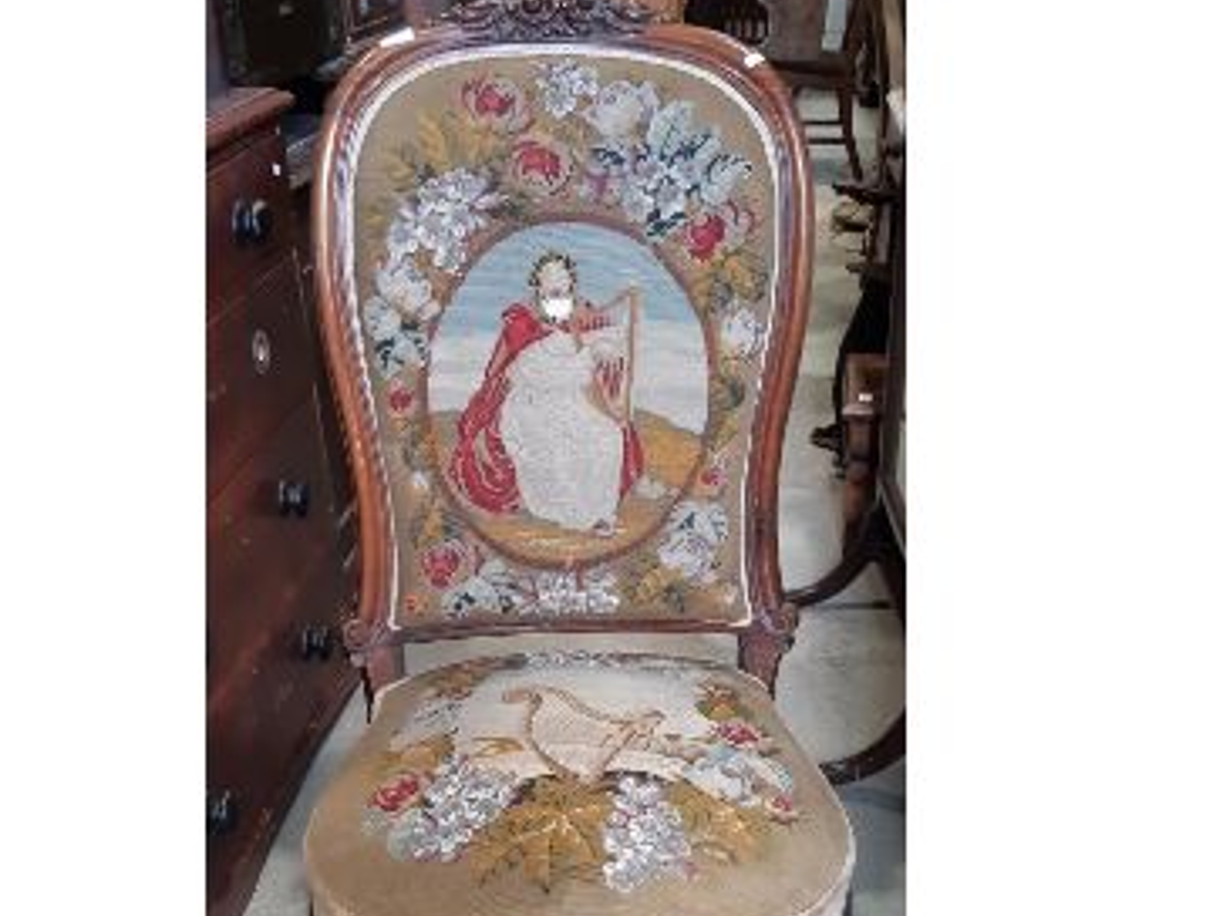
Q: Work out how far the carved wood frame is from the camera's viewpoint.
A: That's 2.12 m.
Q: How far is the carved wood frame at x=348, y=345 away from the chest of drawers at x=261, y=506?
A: The distance is about 0.49 m.
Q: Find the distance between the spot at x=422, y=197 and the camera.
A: About 2.09 m from the camera.
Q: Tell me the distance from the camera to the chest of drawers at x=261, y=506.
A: It's 2.56 m away.
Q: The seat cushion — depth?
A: The depth is 1.93 m.
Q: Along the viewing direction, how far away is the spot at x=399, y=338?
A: It's roughly 2.12 m from the lens.
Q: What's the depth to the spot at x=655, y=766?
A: Its depth is about 2.01 m.
